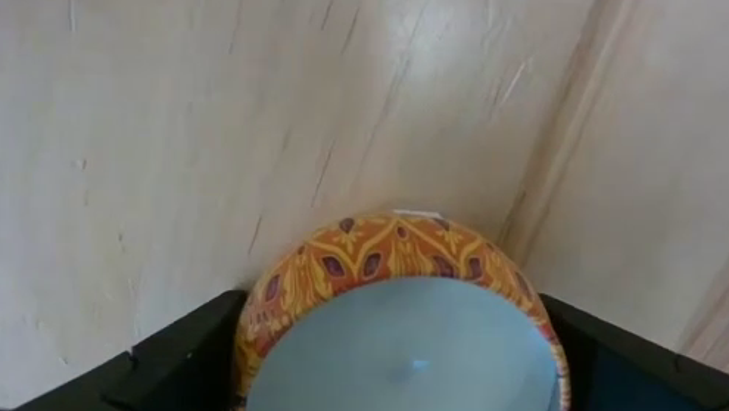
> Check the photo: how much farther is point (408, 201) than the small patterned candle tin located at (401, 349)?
2.2 cm
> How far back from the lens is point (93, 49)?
8.6 cm
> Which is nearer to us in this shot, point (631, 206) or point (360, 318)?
point (360, 318)
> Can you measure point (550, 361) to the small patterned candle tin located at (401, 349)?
2.5 cm
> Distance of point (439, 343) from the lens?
8.0 cm
